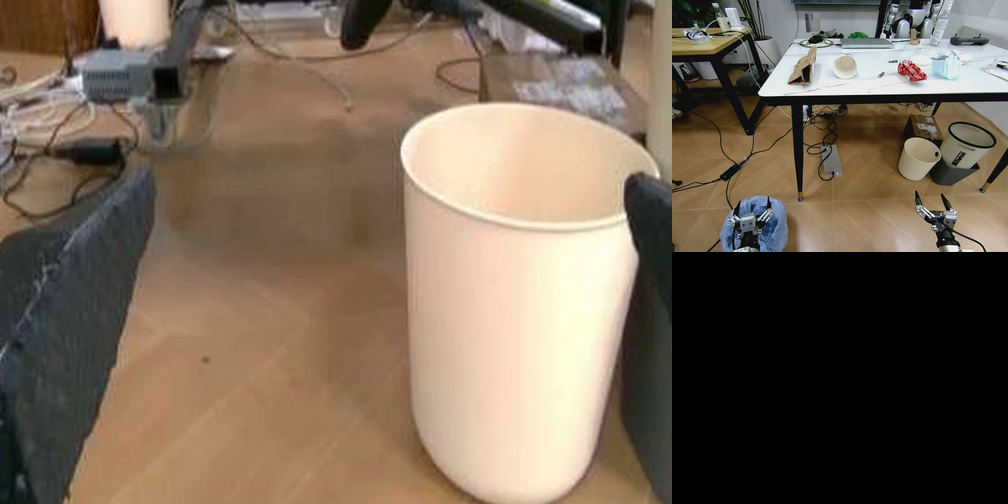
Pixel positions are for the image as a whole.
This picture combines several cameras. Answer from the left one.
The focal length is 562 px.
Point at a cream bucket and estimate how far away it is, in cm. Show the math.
Pixel: (516, 298)
Edge pixels: (407, 281), (622, 328)
Span in the image = √((622 − 407)² + (328 − 281)²) = 220 px
Physical span ≈ 19.0 cm
Distance from the camera = focal length × physical span ÷ span in the image = 562 × 19.0 ÷ 220 = 48.5 cm
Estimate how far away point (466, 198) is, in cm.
62.8
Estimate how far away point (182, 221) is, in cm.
101.2
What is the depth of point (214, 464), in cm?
60.6
